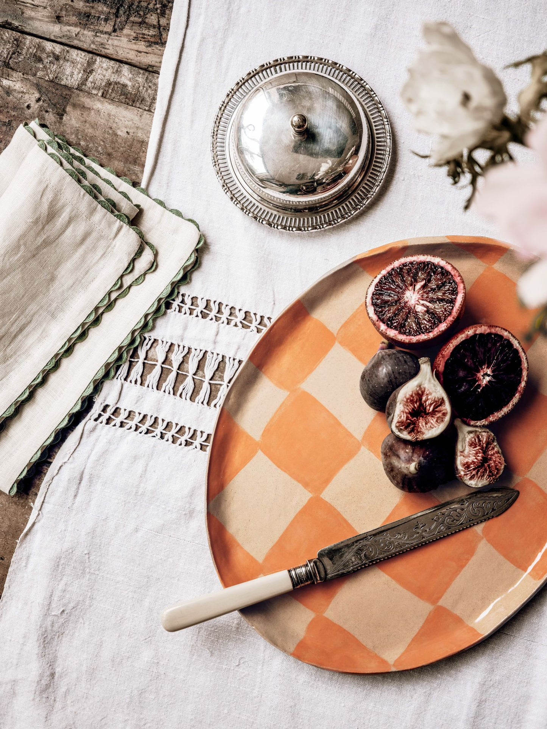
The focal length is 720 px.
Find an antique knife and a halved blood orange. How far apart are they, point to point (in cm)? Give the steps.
Antique knife: at (348, 555), depth ≈ 54.9 cm
Halved blood orange: at (483, 372), depth ≈ 52.4 cm
Gap in the image plane ≈ 16.9 cm
Depth gap = 54.9 - 52.4 = 2.5 cm
Distance = sqrt(gap in the image plane^2 + depth gap^2) = sqrt(16.9^2 + 2.5^2) = 17.1 cm
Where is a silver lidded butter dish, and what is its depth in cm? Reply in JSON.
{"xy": [300, 143], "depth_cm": 54.7}
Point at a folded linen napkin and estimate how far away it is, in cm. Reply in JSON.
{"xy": [86, 172], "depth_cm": 60.1}
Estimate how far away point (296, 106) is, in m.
0.547
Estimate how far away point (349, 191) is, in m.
0.573
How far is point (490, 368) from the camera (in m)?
0.524
